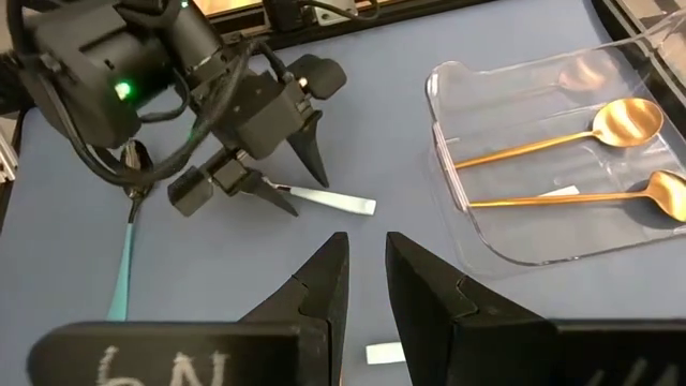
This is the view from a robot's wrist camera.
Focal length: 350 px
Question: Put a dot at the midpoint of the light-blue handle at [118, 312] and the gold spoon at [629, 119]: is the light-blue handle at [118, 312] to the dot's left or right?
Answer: left

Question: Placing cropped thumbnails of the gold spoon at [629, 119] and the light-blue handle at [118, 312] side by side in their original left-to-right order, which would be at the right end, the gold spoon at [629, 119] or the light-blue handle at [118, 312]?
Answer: the gold spoon

